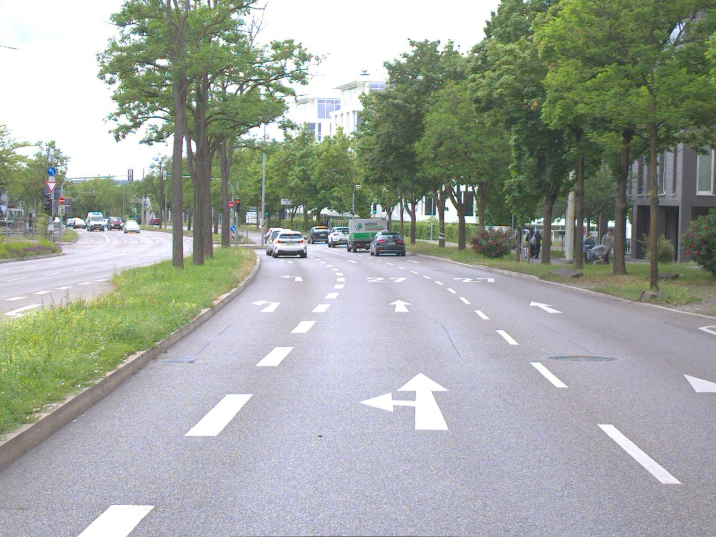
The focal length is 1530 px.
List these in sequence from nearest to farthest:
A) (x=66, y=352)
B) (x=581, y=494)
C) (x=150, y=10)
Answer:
(x=581, y=494) < (x=66, y=352) < (x=150, y=10)

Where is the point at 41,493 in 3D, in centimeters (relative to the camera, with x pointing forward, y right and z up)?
(922, -191, -135)

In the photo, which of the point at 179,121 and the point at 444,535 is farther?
the point at 179,121

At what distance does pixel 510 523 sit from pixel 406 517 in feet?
1.93

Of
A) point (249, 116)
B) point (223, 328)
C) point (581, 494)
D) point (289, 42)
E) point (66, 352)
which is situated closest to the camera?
point (581, 494)

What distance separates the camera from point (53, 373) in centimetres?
1357

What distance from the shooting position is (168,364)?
18161mm

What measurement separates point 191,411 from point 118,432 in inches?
57.0

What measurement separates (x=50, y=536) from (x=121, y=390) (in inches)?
273

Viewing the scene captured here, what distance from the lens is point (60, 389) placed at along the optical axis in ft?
42.7

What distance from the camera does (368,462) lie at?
1045cm

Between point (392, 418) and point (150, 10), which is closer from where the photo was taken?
point (392, 418)

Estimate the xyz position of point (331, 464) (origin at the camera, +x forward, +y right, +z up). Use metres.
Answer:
(10.42, -0.18, -1.32)

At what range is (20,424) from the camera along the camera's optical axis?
11.0 metres

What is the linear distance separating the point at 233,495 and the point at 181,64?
153 ft

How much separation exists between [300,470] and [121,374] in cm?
551

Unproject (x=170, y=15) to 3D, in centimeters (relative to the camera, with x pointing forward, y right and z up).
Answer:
(4529, -554, 744)

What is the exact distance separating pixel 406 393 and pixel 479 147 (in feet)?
198

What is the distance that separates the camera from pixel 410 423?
12.7 metres

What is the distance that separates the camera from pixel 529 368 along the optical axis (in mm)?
17890

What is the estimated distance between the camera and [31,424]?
11.2m

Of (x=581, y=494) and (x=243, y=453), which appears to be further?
(x=243, y=453)

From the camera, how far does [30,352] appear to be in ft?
49.0
